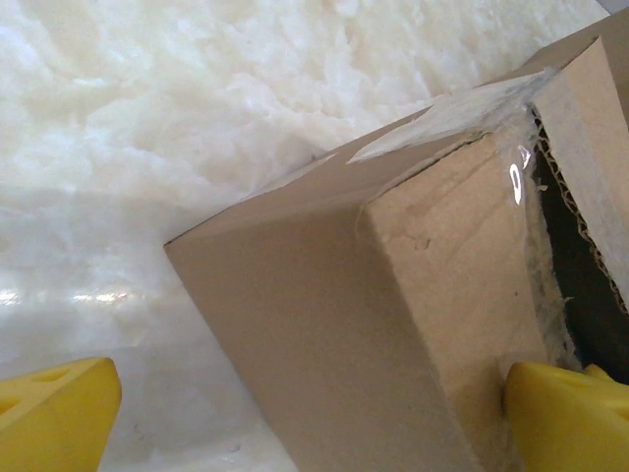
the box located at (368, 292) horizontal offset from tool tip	1.2 cm right.
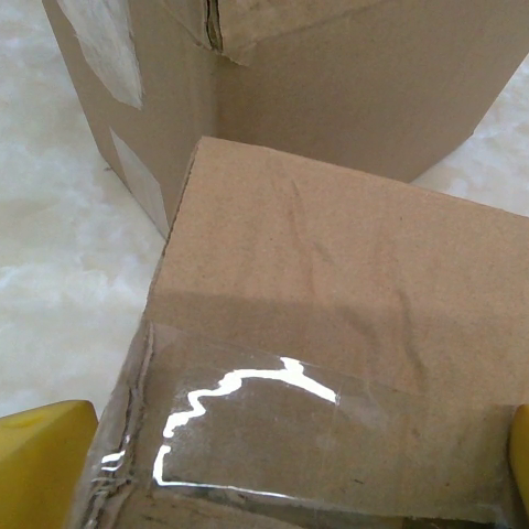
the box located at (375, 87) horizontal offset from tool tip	2.5 cm right.
